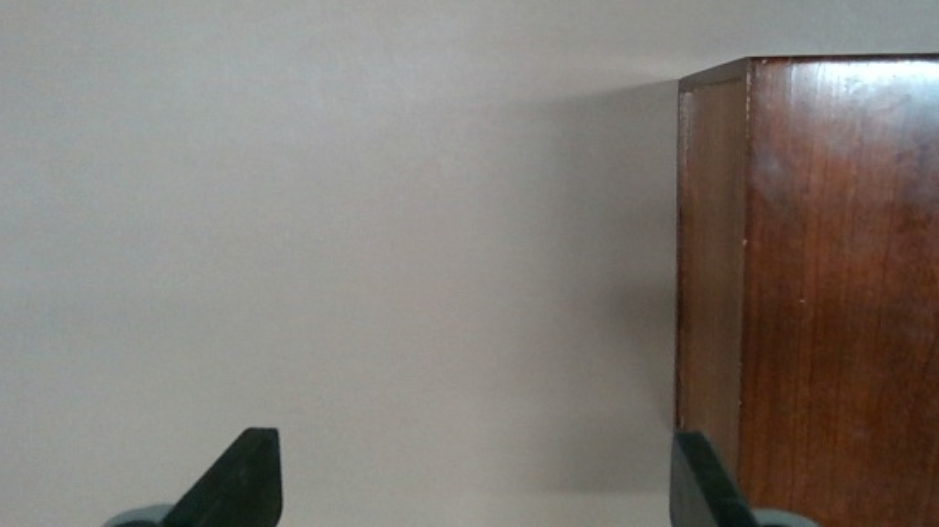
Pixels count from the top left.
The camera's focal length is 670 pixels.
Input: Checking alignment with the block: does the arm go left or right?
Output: Right.
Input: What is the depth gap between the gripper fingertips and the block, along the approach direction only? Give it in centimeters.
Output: About 25.1 cm.
